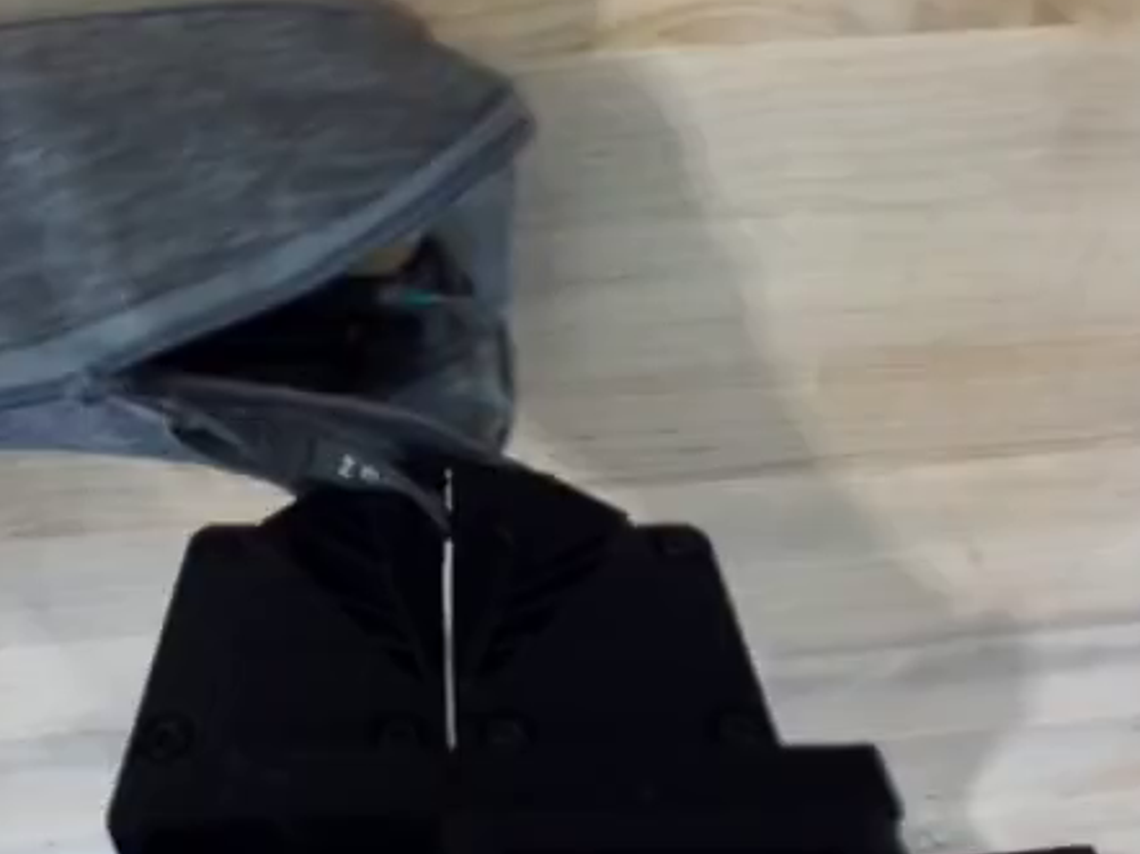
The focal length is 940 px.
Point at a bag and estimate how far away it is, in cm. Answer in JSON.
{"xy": [117, 230], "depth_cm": 16.7}
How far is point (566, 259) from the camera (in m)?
0.257
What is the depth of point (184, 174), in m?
0.165
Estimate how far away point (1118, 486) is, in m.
0.325
